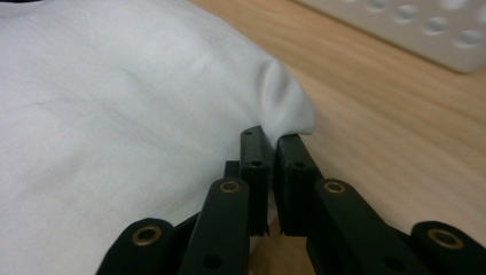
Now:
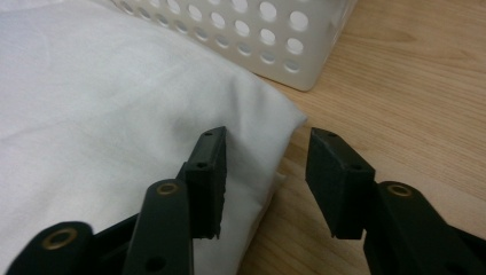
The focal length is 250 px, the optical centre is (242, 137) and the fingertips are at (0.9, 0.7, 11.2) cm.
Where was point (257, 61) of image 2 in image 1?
[416, 31]
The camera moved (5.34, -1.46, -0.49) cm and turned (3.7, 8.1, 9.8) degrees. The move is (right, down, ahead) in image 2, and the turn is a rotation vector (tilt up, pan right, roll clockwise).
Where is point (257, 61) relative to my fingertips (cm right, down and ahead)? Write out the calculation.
Same point in image 1: (416, 31)
Lens distortion: small
Without the rotation = (416, 31) rotated by (-3.7, -8.1, -9.8) degrees = (348, 34)
Parallax in x = 348 - 257 = 91 px
Pixels from centre = 348 - 242 = 106 px
Depth = (focal length · move right - pixels from centre · move ahead) / parallax = (250 · 5.34 - 106 · (-0.49)) / 91 = (1335 - (-51.94)) / 91 = 1386.94 / 91 = 15.2 cm
Right of the camera = (x - centre x) · depth / focal length = (257 - 242) · 15.2 / 250 = 0.9 cm
Down from the camera = (y - centre y) · depth / focal length = (61 - 137) · 15.2 / 250 = -4.6 cm
From the fingertips = (right, down, depth) - fingertips = (0.9, -4.6, 15.2) - (0.9, 0.7, 11.2) = (0.0, -5.3, 4.0) cm
Would the fingertips close on that exact spot? no
